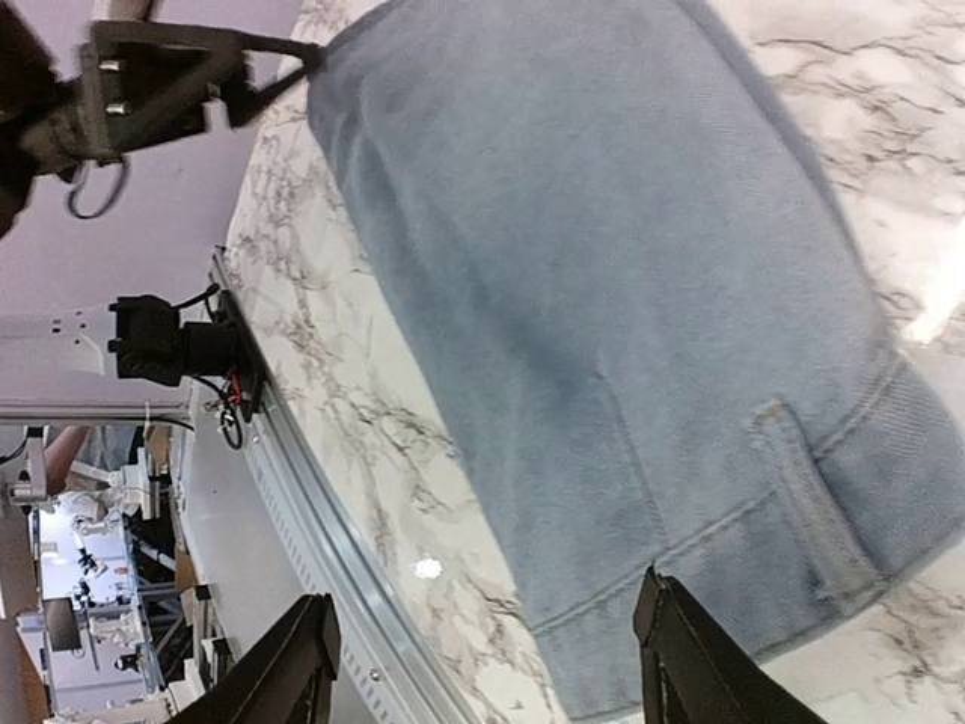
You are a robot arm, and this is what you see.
<question>Which way must you shift to be aligned with the denim at pixel x=605, y=234: left or right?
A) right B) left</question>
<answer>A</answer>
<question>In the direction the gripper is pointing, how far off is the denim at pixel x=605, y=234?
A) 23.6 cm B) 13.7 cm</question>
<answer>B</answer>
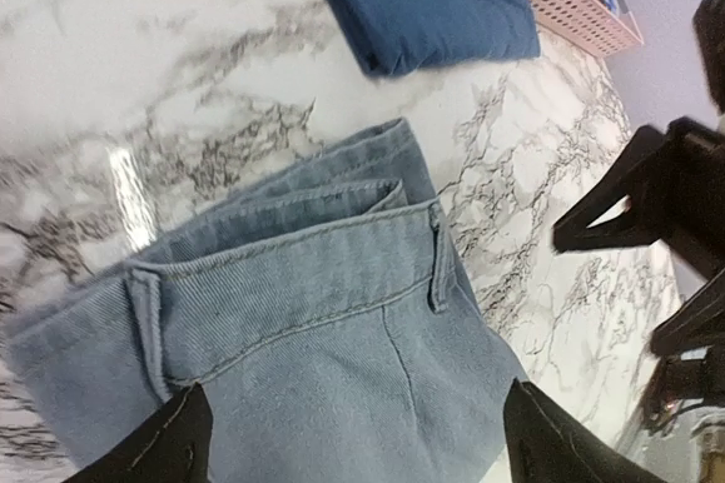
<question>Which way must you shift to be aligned with the denim at pixel x=313, y=299: left or right?
A) right B) left</question>
<answer>B</answer>
<question>In the direction the gripper is pointing, how far off is the denim at pixel x=313, y=299?
A) 2.8 cm B) 9.2 cm C) 16.6 cm D) 5.1 cm</question>
<answer>B</answer>
